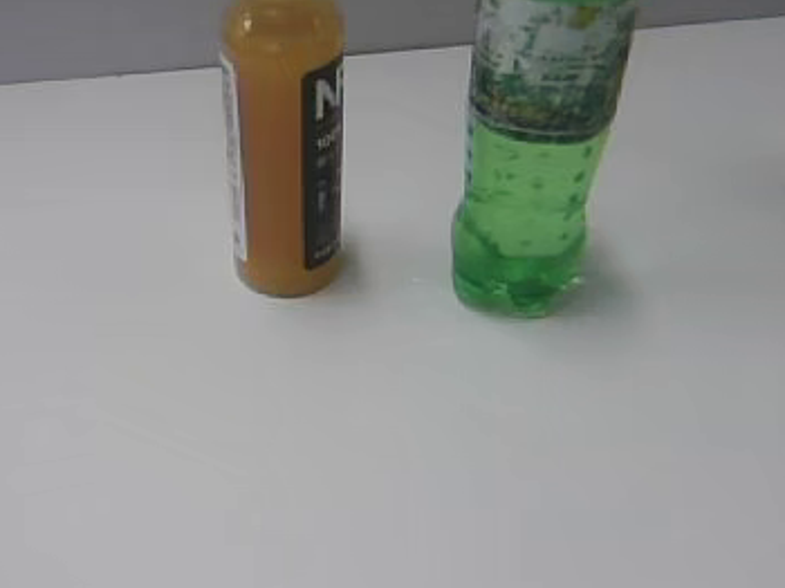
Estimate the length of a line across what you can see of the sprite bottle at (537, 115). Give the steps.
True size ≈ 5.3 cm
Edge pixels: (469, 100), (607, 131)
Size in pixels = √((607 - 469)² + (131 - 100)²) = 141 px
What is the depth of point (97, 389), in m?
0.460
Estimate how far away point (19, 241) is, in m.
0.531
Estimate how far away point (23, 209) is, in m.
0.548
